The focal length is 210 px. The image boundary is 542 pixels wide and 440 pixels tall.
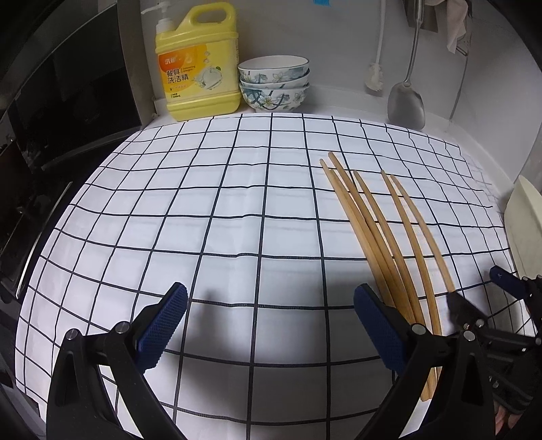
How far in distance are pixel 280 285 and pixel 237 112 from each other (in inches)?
12.98

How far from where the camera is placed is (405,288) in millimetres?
132

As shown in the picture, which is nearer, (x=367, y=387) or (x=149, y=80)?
(x=367, y=387)

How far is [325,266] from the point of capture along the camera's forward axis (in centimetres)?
15.0

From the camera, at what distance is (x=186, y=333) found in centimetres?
11.6

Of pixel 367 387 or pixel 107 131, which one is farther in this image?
pixel 107 131

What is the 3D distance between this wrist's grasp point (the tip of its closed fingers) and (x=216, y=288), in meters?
0.040

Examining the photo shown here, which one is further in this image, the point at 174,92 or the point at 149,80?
the point at 149,80

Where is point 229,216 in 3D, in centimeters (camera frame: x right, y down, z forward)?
(-3.6, -0.9, 18.1)

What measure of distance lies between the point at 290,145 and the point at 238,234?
0.492 feet

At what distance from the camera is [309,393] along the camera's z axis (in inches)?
3.68

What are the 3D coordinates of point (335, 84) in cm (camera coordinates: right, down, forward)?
(13.5, -29.7, 34.7)

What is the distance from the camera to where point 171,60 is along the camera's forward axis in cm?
22.6

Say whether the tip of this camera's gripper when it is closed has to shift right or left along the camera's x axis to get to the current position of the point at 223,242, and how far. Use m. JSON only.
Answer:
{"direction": "left", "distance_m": 0.038}

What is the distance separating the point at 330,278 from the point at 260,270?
0.051m

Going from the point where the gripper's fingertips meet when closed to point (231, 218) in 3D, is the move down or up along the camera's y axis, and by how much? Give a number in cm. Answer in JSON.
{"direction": "up", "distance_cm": 4.2}

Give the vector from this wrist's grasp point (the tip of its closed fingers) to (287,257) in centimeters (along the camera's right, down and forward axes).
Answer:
(1.3, -1.1, 2.4)

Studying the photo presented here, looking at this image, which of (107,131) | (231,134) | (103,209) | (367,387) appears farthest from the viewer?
(107,131)

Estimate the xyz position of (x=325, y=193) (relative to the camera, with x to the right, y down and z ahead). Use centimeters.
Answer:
(5.4, -3.2, 19.9)

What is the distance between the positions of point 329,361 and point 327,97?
446mm

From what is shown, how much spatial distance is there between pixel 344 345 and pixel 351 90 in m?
0.456

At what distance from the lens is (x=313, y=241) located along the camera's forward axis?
0.538 ft

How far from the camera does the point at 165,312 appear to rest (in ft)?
0.269

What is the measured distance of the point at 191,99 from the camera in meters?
0.290

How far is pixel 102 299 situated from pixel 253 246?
5.56 inches

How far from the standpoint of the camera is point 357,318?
0.408 feet

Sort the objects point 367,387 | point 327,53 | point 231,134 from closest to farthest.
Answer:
point 367,387 < point 231,134 < point 327,53
